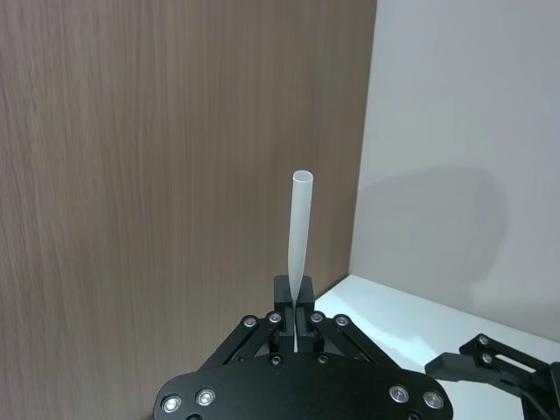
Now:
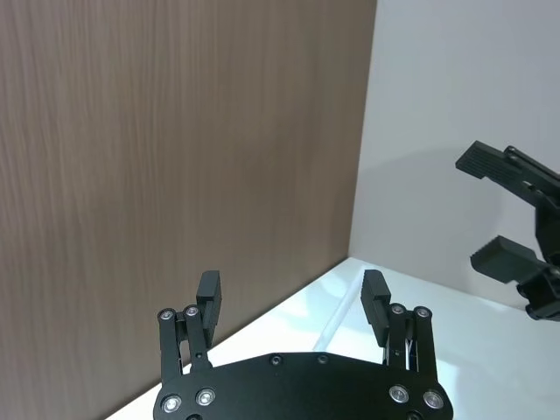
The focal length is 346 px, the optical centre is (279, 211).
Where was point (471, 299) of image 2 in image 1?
[474, 320]
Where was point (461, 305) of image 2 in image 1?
[465, 327]
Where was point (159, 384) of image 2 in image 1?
out of view
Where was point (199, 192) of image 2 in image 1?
[190, 222]
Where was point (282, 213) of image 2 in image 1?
[278, 236]
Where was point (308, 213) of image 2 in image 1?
hidden
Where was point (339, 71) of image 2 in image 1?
[337, 88]
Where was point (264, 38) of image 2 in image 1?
[257, 59]
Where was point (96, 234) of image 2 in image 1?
[77, 274]
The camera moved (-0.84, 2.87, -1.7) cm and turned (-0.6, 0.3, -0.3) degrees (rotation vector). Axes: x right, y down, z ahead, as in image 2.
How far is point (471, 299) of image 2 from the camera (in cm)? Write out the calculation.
In image 1: (474, 320)
Lens distortion: small
With the camera's turn undone = (474, 320) rotated by (0.6, -0.3, 0.3) degrees = (470, 317)
Disparity in y = 317 - 299 = 18 px
Pixels from centre = 317 - 211 = 106 px
Depth = (focal length × move down - pixels from centre × move ahead) / disparity = (346 × 2.87 - 106 × (-1.7)) / 18 = (993.02 - (-180.2)) / 18 = 1173.22 / 18 = 65.2 cm
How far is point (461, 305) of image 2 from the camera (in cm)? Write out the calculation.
In image 1: (465, 327)
Lens distortion: small
With the camera's turn undone = (465, 327) rotated by (0.6, -0.3, 0.3) degrees = (461, 324)
Disparity in y = 324 - 305 = 19 px
Pixels from centre = 324 - 211 = 113 px
Depth = (focal length × move down - pixels from centre × move ahead) / disparity = (346 × 2.87 - 113 × (-1.7)) / 19 = (993.02 - (-192.1)) / 19 = 1185.12 / 19 = 62.4 cm
